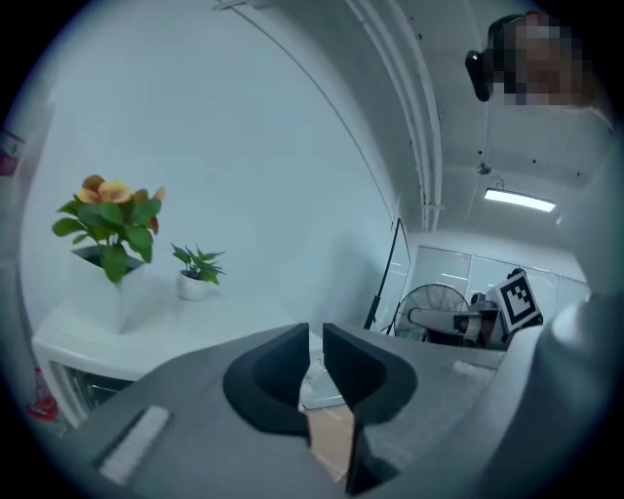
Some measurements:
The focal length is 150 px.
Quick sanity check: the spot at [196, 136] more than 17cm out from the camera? Yes
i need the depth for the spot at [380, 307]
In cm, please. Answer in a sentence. The estimated depth of the spot at [380, 307] from the camera is 91.6cm.
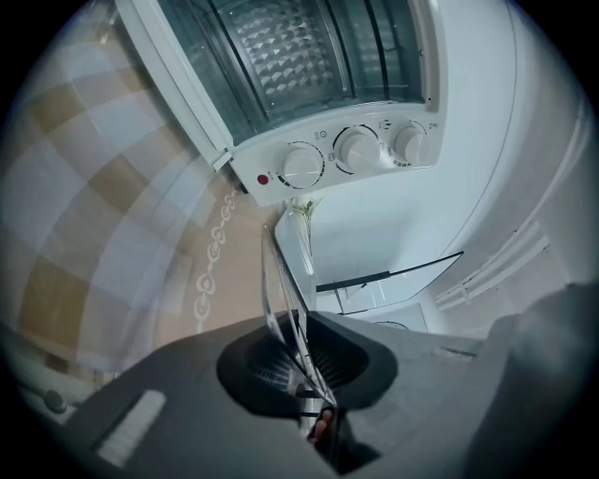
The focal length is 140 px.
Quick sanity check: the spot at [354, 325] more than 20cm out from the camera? No
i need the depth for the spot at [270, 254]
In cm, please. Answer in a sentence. The estimated depth of the spot at [270, 254] from the camera is 23.3cm.
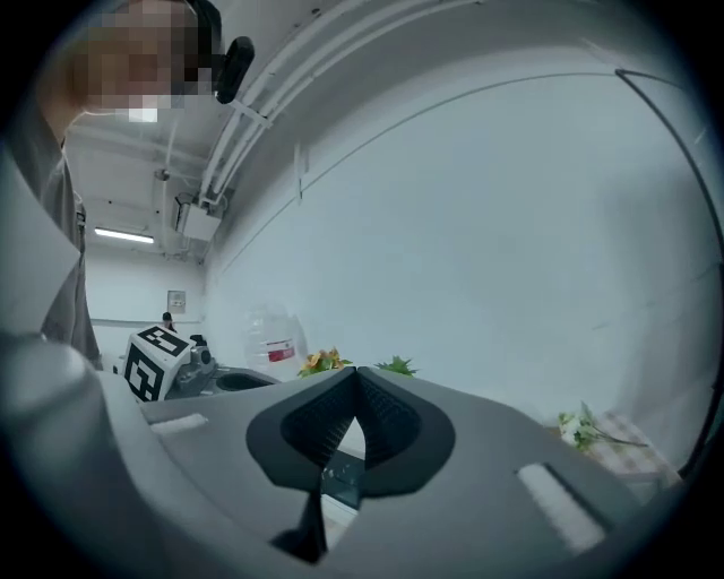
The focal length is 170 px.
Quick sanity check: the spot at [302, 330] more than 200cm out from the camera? No
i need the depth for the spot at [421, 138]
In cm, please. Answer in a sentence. The estimated depth of the spot at [421, 138] from the camera is 60.7cm.
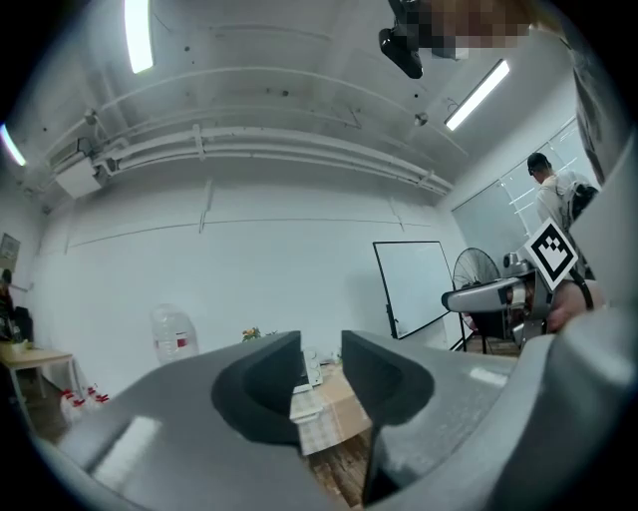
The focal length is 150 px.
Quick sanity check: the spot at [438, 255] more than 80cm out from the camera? Yes
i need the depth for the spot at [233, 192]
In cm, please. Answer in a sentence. The estimated depth of the spot at [233, 192] from the camera is 144.9cm.
